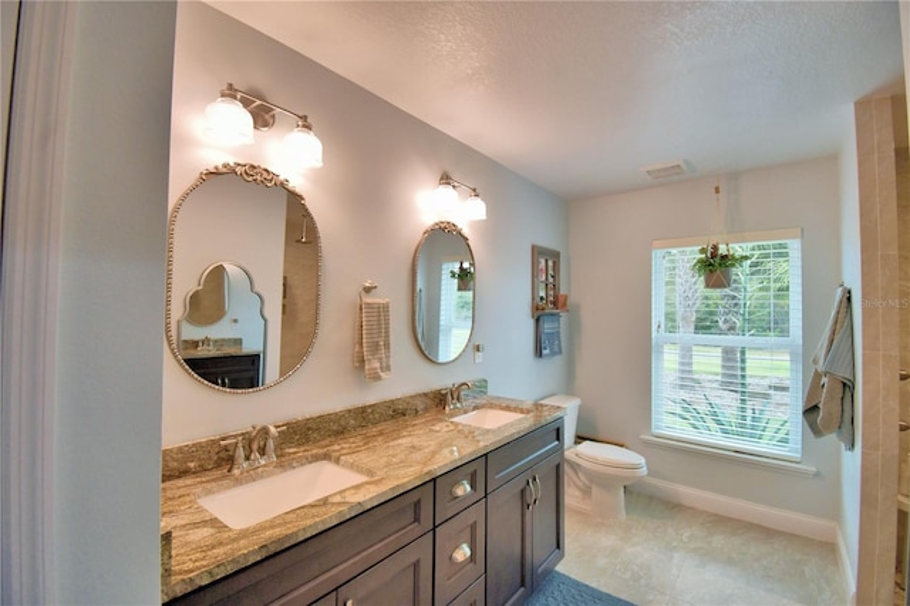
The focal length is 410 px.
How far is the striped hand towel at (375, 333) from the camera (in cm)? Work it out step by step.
Edges: (373, 298), (373, 380)
Physical size ≈ 37.5 cm
Size in the image = 380 − 298 = 82 px
Distance from the camera = focal length × physical size / size in the image = 410 × 37.5 / 82 = 187.5 cm
